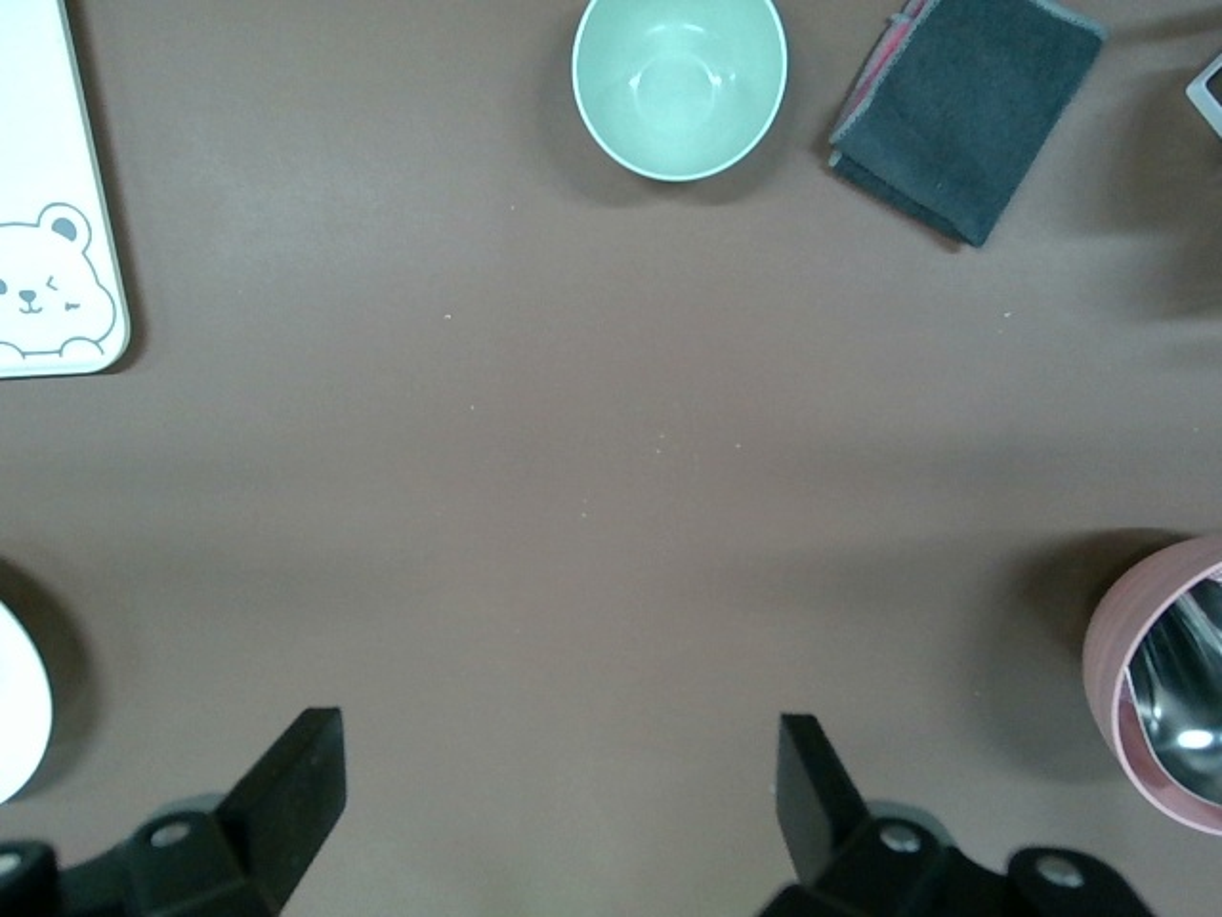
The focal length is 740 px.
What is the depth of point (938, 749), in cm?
55.0
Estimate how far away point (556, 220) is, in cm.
47.9
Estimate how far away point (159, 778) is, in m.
0.576
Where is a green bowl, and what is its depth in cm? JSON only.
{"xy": [676, 77], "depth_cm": 45.0}
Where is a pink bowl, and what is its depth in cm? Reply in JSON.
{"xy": [1142, 593], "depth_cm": 45.4}
